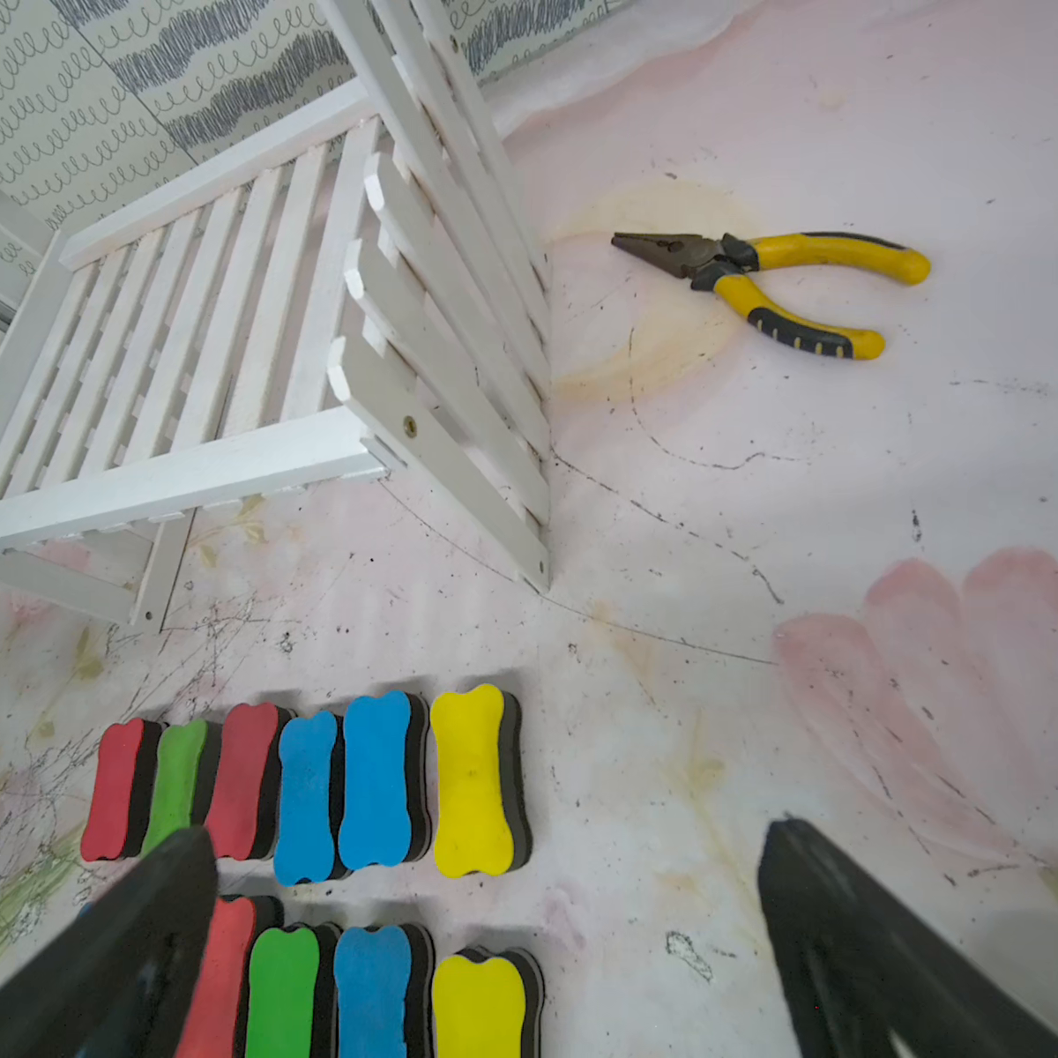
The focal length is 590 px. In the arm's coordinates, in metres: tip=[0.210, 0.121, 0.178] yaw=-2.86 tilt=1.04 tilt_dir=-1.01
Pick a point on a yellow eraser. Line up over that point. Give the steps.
Yellow eraser: at (473, 779)
Where the gripper would land: (671, 869)
Offset right in the image ≈ -0.074 m
Offset up in the image ≈ 0.031 m
Image right, in the arm's axes = (cos(yaw), sin(yaw)) = (cos(-2.86), sin(-2.86)) = (-0.961, -0.278)
Image up, in the arm's axes = (-sin(yaw), cos(yaw)) = (0.278, -0.961)
Move = offset right · image right + offset up · image up = -0.074 · (-0.961, -0.278) + 0.031 · (0.278, -0.961) = (0.080, -0.009) m
New position = tip + move = (0.210, 0.121) + (0.080, -0.009) = (0.290, 0.112) m
Length of the move = √(0.080² + (-0.009)²) = 0.081 m
Already lined up (within 0.02 m)? 0.081 ≥ 0.02, so no
